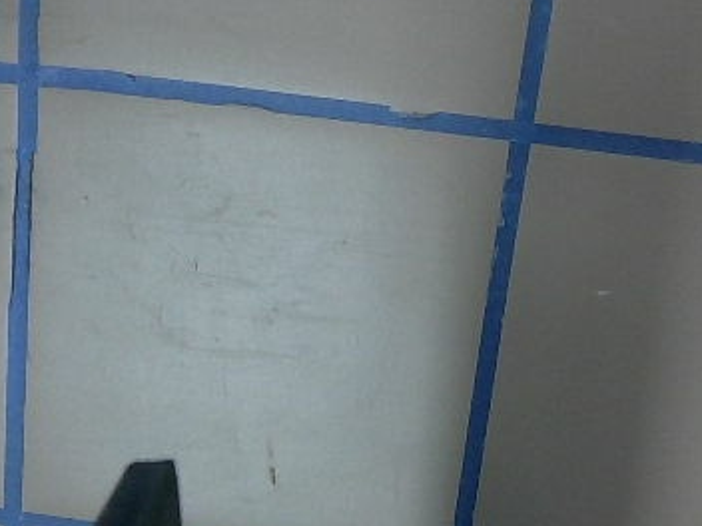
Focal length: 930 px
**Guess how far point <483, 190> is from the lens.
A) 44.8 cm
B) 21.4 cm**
A

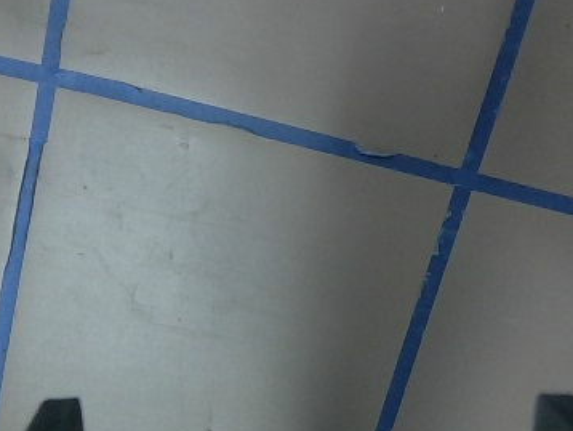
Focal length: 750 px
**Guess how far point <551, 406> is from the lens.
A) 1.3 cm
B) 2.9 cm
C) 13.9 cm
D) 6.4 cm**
C

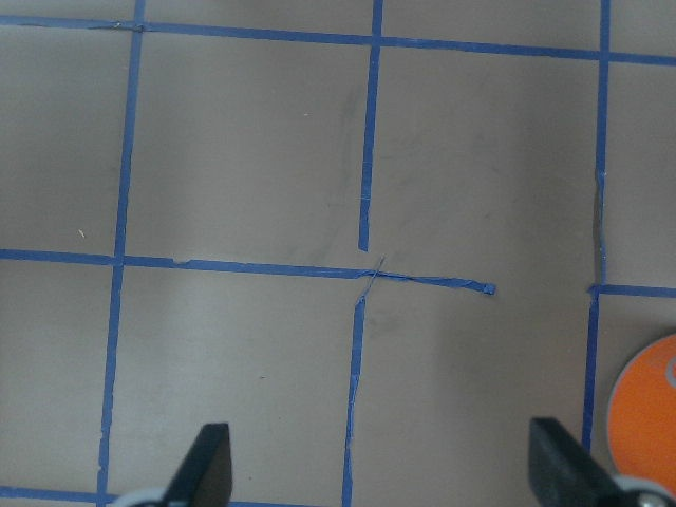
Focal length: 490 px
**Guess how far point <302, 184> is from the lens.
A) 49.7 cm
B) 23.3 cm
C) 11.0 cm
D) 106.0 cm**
A

